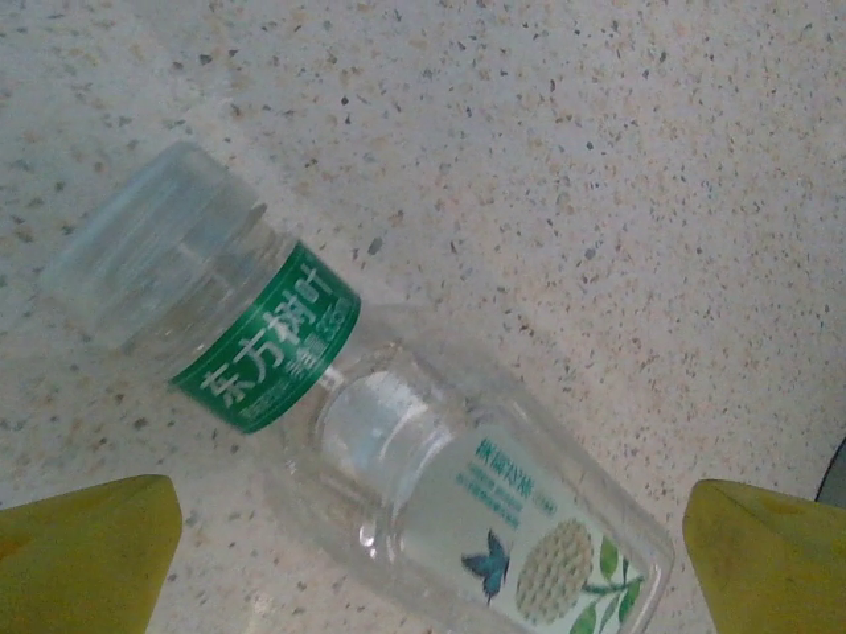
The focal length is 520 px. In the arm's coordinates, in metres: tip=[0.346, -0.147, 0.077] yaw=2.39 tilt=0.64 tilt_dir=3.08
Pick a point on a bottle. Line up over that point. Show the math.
Bottle: at (410, 456)
Where the gripper would land: (412, 491)
Error right in the picture ≈ 0.000 m
Error up in the picture ≈ 0.007 m
Picture right, in the arm's axes = (cos(yaw), sin(yaw)) = (cos(2.39), sin(2.39)) = (-0.731, 0.683)
Picture up, in the arm's axes = (-sin(yaw), cos(yaw)) = (-0.683, -0.731)
Move = error right * picture right + error up * picture up = 0.000 * (-0.731, 0.683) + 0.007 * (-0.683, -0.731) = (-0.005, -0.005) m
Target = tip + move = (0.346, -0.147) + (-0.005, -0.005) = (0.341, -0.152) m
Distance to move = sqrt((-0.005)^2 + (-0.005)^2) = 0.007 m
Lined up to begin with (within 0.02 m)? 0.007 < 0.02, so yes
